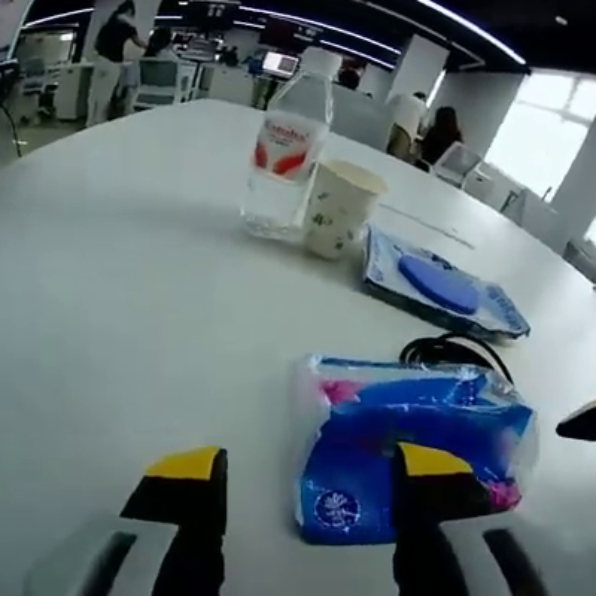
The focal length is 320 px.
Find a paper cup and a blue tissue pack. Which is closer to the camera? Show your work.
Paper cup: pixel (344, 194), depth ≈ 24.2 cm
Blue tissue pack: pixel (404, 276), depth ≈ 31.2 cm
Compare the depths: 24.2 < 31.2
Answer: paper cup
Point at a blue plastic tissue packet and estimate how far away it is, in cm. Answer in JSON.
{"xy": [464, 410], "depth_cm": 14.6}
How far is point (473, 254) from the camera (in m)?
0.482
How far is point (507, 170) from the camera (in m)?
3.143
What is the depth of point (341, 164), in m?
0.280
